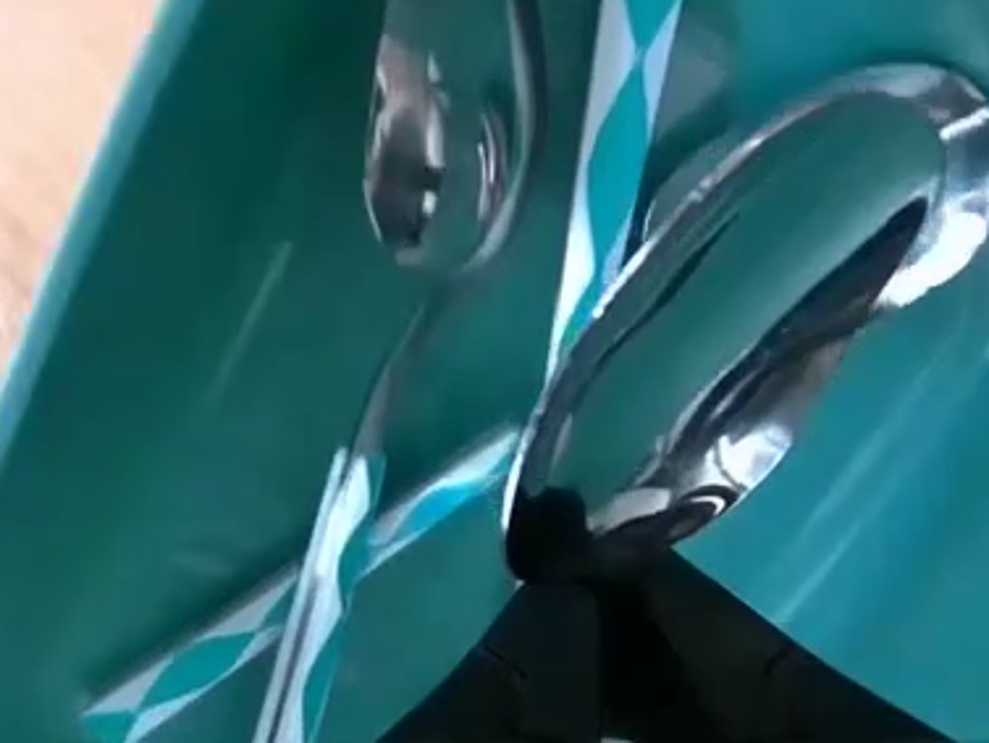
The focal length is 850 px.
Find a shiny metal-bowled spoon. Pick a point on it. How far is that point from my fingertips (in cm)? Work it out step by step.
Where the fingertips would meet: pixel (614, 579), depth ≈ 11.0 cm
Shiny metal-bowled spoon: pixel (701, 434), depth ≈ 10.3 cm
Ahead = object depth − fingertip depth = 10.3 − 11.0 = -0.7 cm
Right of the fingertips ≈ 1.0 cm
Down from the fingertips ≈ -1.9 cm
Total distance = √(ahead² + right² + down²) = √((-0.7)² + 1.0² + (-1.9)²) = 2.3 cm
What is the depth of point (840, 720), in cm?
6.1
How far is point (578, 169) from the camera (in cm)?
11.8
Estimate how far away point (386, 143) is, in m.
0.121
